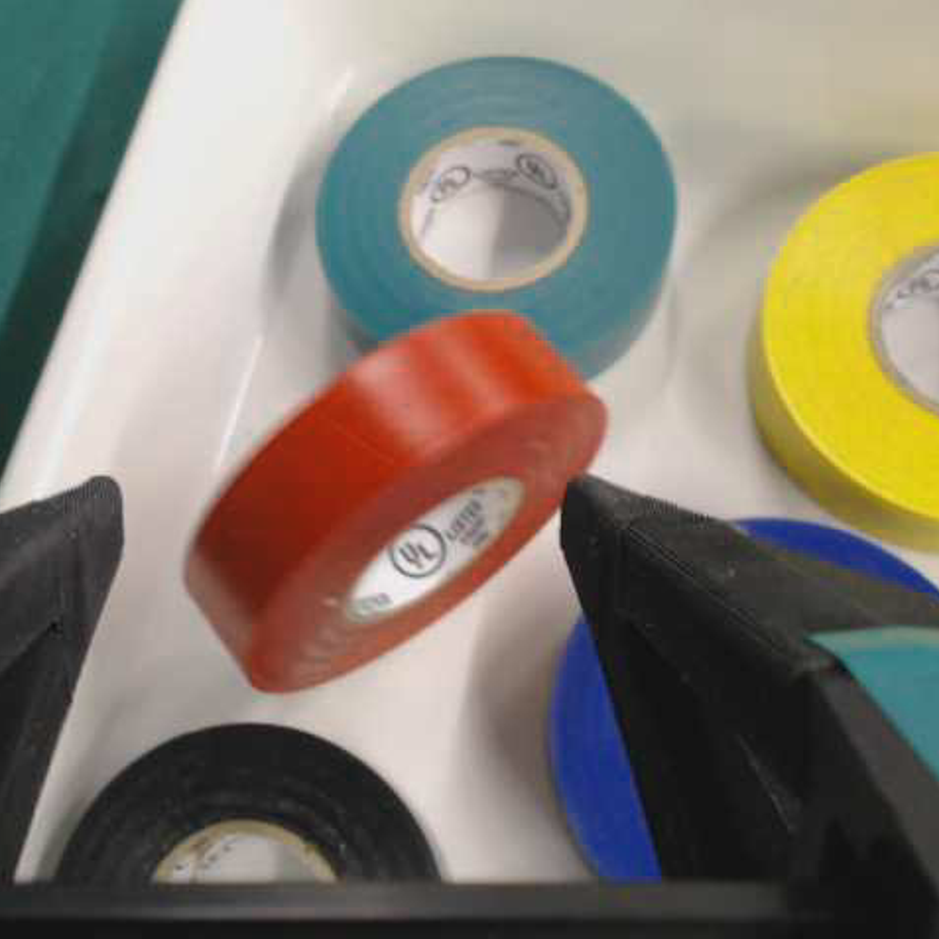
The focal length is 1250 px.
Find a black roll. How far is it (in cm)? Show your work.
Position in the image: (245, 831)
Endpoints: (92, 806), (399, 800)
Span in pixels = √((399 - 92)² + (806 - 800)²) = 307 px
Physical span ≈ 5.4 cm
Distance = focal length × physical span / span in pixels = 1250 × 5.4 / 307 = 22.0 cm
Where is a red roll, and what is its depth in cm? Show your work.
Position in the image: (392, 495)
Endpoints: (225, 643), (554, 353)
Span in pixels = √((554 - 225)² + (643 - 353)²) = 439 px
Physical span ≈ 6.1 cm
Distance = focal length × physical span / span in pixels = 1250 × 6.1 / 439 = 17.4 cm
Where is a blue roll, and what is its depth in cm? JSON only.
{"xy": [603, 752], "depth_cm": 20.9}
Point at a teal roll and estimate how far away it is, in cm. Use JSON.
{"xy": [493, 201], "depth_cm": 26.0}
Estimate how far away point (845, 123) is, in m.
0.251
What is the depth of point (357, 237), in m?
0.247
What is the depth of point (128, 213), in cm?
23.5
